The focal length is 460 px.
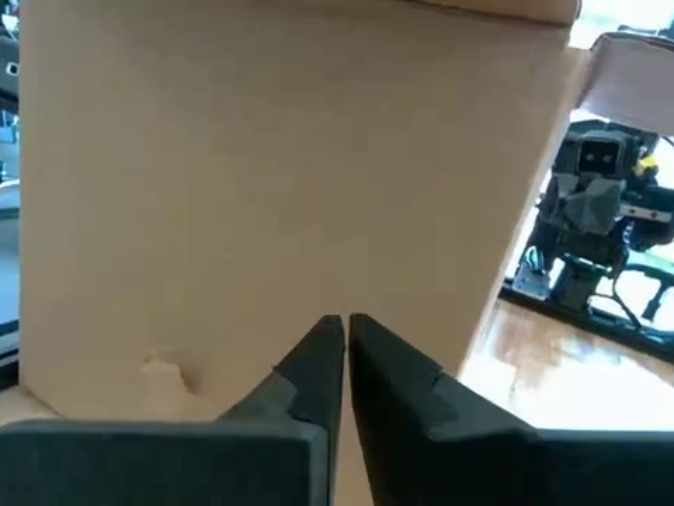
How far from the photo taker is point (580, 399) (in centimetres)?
45.7

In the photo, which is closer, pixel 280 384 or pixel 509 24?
pixel 280 384

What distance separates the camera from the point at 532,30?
0.131 m

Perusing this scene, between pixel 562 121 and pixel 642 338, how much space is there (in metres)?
0.608

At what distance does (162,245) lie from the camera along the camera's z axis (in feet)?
0.671

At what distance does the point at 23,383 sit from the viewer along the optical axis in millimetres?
290

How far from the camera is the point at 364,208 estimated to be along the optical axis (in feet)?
0.534

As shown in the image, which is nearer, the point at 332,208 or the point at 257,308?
the point at 332,208

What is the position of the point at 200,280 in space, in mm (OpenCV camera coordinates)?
(-62, 12, 200)

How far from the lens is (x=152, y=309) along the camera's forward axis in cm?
21.7

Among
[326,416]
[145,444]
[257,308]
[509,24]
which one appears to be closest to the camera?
[145,444]

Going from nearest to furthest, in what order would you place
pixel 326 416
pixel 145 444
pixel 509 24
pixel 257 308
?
pixel 145 444, pixel 326 416, pixel 509 24, pixel 257 308

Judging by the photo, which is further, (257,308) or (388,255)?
(257,308)

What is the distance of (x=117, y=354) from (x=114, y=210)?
0.265ft

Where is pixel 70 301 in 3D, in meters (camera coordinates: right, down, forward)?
(-0.149, 0.027, 0.243)

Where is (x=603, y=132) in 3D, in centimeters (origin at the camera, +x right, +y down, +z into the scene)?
(30.3, -13.7, 54.0)

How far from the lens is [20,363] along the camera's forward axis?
28.6 centimetres

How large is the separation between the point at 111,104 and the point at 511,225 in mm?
174

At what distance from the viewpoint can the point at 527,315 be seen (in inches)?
24.74

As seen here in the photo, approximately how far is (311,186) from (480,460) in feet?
0.441

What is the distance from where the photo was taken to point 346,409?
62mm

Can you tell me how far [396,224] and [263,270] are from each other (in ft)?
0.195

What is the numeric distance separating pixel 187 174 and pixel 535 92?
0.437ft
